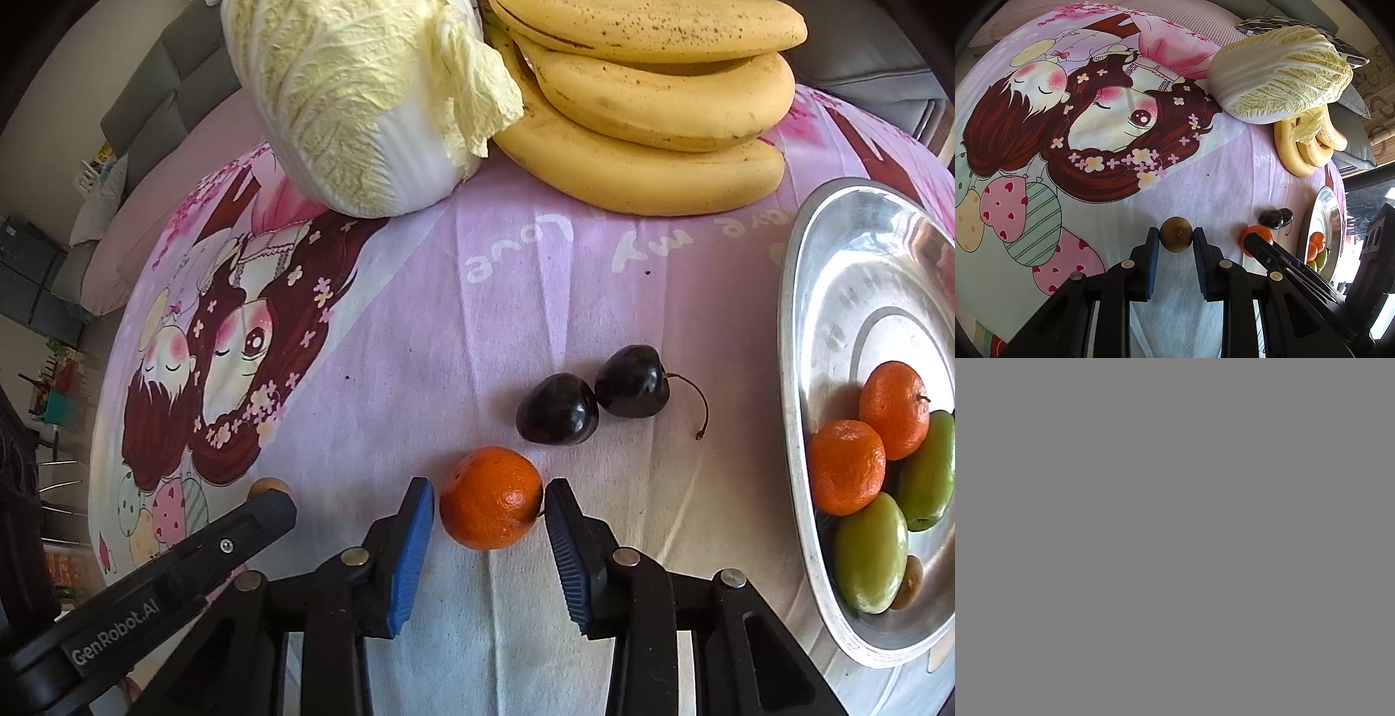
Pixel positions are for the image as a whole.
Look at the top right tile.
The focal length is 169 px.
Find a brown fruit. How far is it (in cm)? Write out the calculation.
Pixel: (1176, 237)
Endpoints: (1176, 216), (1176, 253)
Span in the image = 253 - 216 = 37 px
Actual span ≈ 2.8 cm
Distance from the camera = focal length · actual span / span in the image = 169 · 2.8 / 37 = 12.8 cm
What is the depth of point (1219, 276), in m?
0.07
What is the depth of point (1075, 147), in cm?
15.0
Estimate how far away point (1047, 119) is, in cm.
14.0
